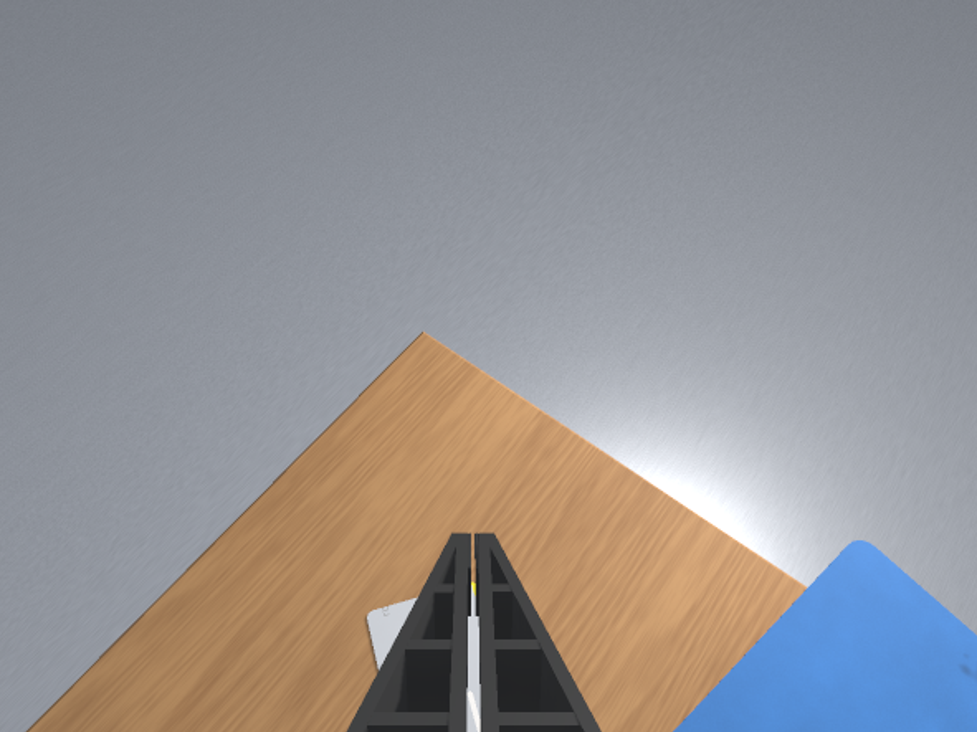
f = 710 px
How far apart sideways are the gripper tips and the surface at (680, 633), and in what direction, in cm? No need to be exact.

Close to 10cm right.

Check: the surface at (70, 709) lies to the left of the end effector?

Yep

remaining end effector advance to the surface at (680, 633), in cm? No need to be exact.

Around 13cm forward.

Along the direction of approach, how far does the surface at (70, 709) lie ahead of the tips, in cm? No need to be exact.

About 10cm.

